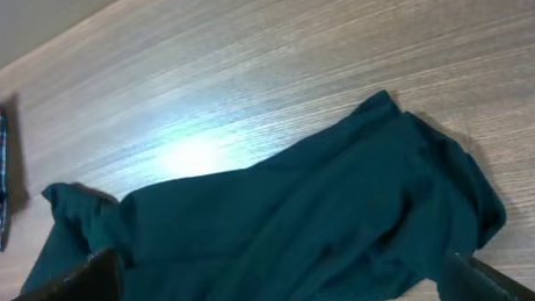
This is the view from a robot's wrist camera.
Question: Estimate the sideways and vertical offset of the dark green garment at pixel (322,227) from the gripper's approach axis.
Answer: Right: 2.9 cm, then down: 15.5 cm

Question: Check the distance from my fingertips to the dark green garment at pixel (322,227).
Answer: About 26.1 cm

